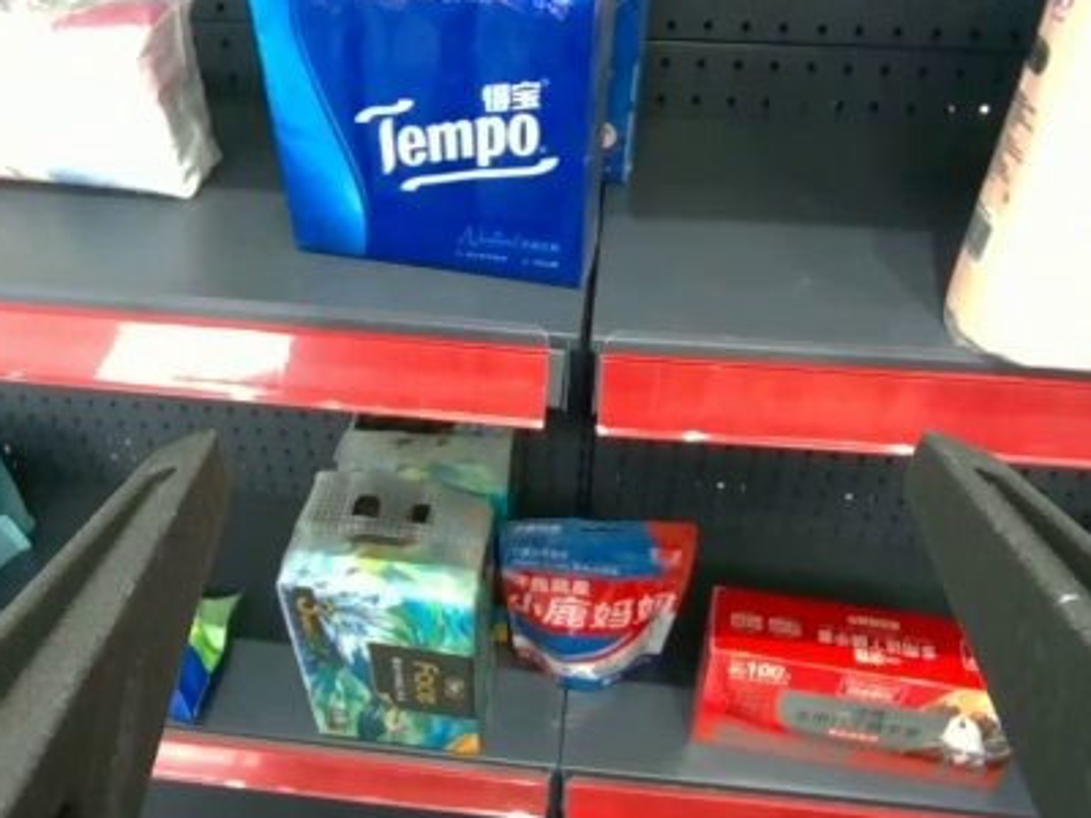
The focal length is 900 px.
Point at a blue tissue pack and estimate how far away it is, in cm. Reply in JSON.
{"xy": [432, 85], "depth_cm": 40.8}
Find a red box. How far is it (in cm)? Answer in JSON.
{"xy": [844, 685], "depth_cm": 64.7}
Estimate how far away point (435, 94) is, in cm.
40.9
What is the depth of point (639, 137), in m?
0.602
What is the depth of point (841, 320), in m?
0.443
